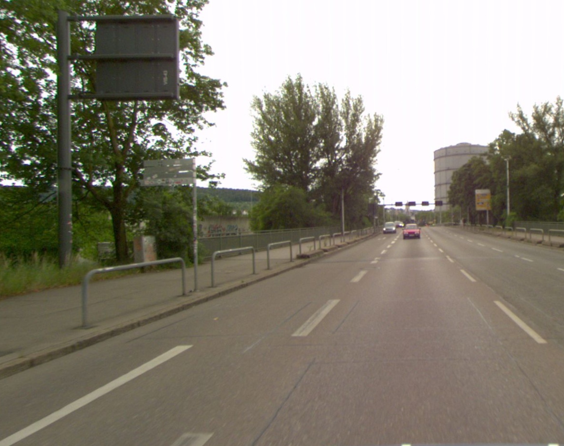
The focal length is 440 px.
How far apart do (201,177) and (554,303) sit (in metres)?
17.8

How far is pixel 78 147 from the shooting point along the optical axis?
1890cm

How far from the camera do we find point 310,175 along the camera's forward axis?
6206 centimetres

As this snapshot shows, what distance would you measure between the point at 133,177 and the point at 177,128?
318 centimetres

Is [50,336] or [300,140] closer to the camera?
[50,336]

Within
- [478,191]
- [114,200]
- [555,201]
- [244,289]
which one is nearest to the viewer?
[244,289]

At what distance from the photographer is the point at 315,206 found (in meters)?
52.2

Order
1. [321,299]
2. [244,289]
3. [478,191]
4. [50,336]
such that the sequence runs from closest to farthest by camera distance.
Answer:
[50,336] < [321,299] < [244,289] < [478,191]

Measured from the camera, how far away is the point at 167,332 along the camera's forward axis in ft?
27.4

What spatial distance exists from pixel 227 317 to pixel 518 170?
49.5 meters

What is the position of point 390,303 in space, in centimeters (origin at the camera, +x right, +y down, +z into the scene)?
(236, 172, 906)

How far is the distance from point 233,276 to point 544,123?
4726 cm

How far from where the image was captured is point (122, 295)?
1231cm

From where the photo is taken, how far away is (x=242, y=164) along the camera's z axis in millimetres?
62660

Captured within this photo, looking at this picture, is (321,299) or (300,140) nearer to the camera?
(321,299)

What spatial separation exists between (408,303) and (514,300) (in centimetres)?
219

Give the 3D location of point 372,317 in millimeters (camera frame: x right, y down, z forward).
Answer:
(1679, 1722, 7758)

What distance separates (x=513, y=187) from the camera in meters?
52.2

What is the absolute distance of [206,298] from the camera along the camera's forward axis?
11.1 m

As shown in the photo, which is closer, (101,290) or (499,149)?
(101,290)

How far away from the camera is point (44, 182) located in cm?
2110

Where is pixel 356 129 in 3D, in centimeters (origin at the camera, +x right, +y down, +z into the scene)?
(973, -1180, 5452)

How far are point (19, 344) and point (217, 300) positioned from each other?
405cm
